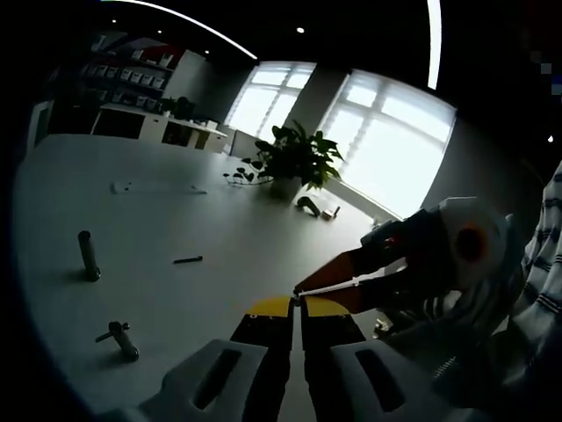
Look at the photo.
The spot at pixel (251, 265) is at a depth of 0.34 meters.
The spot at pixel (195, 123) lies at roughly 2.81 meters from the camera.
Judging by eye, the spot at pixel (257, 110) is 3.18 meters from the camera.
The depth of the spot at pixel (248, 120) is 3.30 meters.
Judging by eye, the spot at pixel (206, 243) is 0.33 meters from the camera.
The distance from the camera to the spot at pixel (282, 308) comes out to 0.10 meters.
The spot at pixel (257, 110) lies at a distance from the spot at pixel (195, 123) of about 1.24 meters.
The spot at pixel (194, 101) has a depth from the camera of 3.80 meters.
